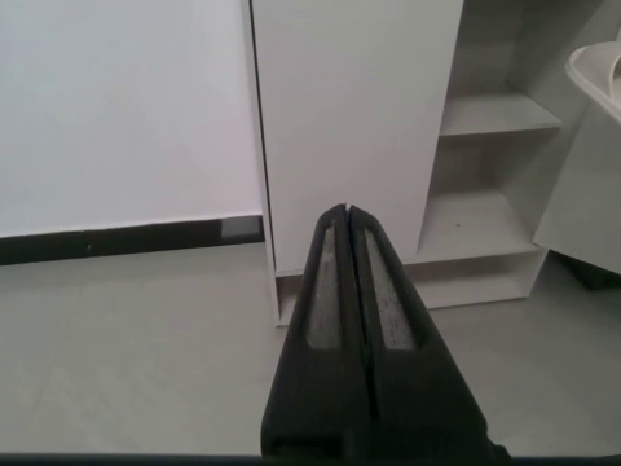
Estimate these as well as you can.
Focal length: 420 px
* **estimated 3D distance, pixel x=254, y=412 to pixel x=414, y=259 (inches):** 12
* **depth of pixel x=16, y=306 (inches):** 26
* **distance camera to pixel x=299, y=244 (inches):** 21
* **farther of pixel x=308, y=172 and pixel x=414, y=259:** pixel x=414, y=259
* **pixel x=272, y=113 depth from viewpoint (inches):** 17
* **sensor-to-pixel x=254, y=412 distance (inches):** 21
